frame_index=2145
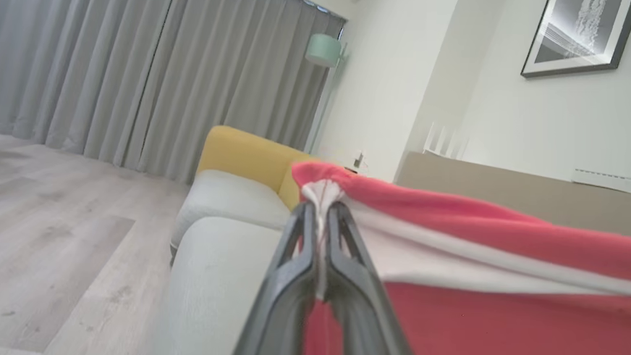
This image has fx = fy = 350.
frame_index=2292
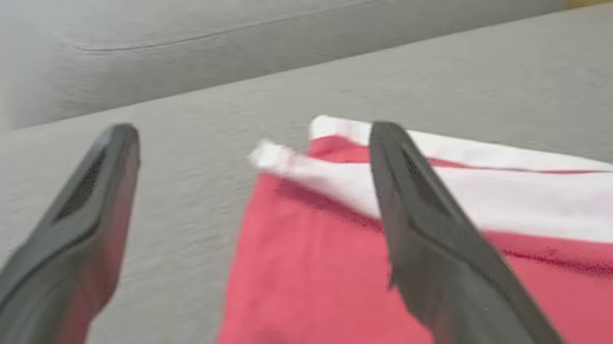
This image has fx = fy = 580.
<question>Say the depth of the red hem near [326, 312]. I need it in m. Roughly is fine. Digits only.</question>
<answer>0.2</answer>
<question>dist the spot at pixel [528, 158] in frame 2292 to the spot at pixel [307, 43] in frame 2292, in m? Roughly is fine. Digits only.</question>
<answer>0.3</answer>
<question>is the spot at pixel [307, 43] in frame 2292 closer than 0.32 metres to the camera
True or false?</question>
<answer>false</answer>
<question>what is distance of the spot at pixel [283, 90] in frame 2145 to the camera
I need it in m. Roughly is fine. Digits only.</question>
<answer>3.6</answer>
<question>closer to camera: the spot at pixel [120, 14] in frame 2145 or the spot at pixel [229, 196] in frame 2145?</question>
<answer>spot at pixel [229, 196] in frame 2145</answer>
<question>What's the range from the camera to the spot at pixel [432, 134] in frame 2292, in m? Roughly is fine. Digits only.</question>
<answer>0.3</answer>
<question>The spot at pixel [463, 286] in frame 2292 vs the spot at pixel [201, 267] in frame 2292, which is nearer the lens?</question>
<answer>spot at pixel [463, 286] in frame 2292</answer>
